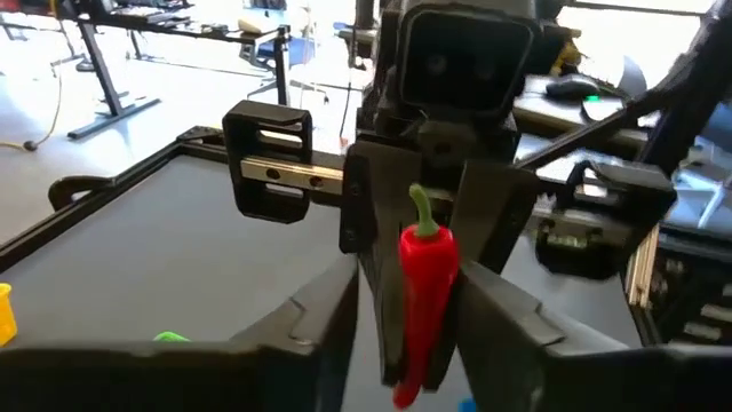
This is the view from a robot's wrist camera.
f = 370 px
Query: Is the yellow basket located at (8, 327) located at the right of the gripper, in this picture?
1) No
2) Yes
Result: 1) No
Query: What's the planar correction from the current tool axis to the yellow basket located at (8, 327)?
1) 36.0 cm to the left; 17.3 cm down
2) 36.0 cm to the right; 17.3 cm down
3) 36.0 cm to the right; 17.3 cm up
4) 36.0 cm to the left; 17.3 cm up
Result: 1) 36.0 cm to the left; 17.3 cm down
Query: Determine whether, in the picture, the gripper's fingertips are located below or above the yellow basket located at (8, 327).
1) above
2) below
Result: 1) above
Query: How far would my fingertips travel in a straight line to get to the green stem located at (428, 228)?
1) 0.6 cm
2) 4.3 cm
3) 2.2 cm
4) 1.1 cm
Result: 3) 2.2 cm
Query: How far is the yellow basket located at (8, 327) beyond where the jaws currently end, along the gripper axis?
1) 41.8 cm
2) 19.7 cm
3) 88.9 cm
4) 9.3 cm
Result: 2) 19.7 cm
